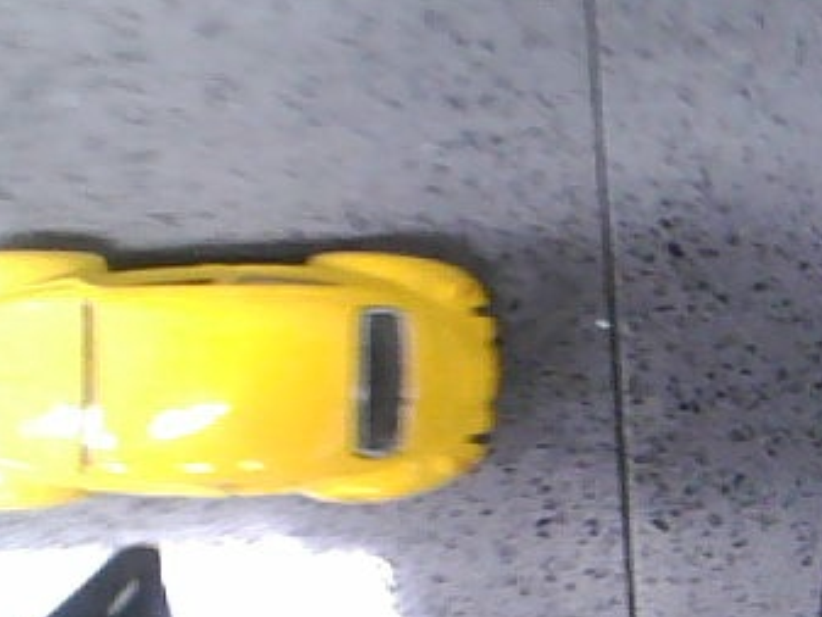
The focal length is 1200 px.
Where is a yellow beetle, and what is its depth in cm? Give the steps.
Position in the image: (332, 376)
Opposite edges: (206, 264), (206, 496)
Size in pixels = 496 − 264 = 232 px
True size ≈ 4.1 cm
Distance from the camera = focal length × true size / size in pixels = 1200 × 4.1 / 232 = 21.2 cm
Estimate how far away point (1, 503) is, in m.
0.217
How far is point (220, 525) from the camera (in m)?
0.238
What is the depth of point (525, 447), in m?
0.241
